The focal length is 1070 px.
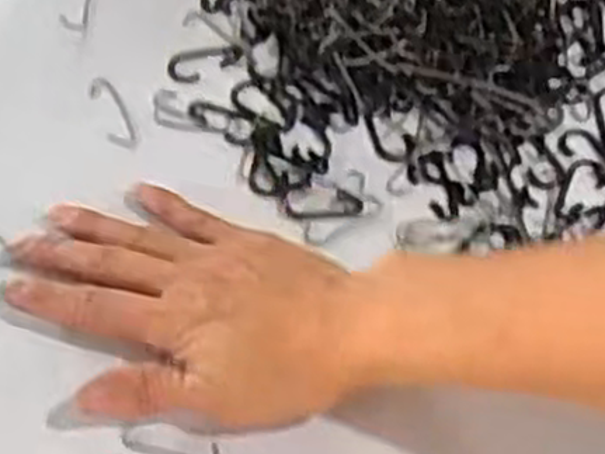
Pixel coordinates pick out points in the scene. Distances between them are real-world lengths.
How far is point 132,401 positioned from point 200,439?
3.1cm

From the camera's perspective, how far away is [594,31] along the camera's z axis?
0.530 meters

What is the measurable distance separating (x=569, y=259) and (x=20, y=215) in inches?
9.84

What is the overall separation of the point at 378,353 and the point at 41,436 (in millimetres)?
143

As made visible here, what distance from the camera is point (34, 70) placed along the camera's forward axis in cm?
52.6

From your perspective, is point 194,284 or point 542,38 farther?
point 542,38

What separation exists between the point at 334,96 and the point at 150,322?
15.1 cm

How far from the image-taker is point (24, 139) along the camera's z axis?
1.655ft

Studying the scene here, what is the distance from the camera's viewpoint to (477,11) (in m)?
0.509

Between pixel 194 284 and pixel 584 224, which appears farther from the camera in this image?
pixel 584 224

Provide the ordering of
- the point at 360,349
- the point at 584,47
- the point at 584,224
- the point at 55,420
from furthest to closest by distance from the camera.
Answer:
the point at 584,47, the point at 584,224, the point at 55,420, the point at 360,349

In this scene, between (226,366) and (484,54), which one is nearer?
(226,366)

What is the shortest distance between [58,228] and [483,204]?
0.187m

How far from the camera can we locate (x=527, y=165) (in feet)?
1.598

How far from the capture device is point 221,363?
15.97 inches

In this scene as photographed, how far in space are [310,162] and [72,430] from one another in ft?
0.525

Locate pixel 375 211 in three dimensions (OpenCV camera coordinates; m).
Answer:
(0.033, -0.007, 0.480)

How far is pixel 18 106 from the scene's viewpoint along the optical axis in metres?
0.515

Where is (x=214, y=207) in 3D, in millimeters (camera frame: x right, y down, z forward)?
(-39, -9, 477)

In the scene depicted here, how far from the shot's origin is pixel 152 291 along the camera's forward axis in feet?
1.429

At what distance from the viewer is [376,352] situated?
384 millimetres

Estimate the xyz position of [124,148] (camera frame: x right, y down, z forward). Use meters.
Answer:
(-0.082, -0.036, 0.501)

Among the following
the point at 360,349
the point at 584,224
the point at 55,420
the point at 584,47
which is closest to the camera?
the point at 360,349
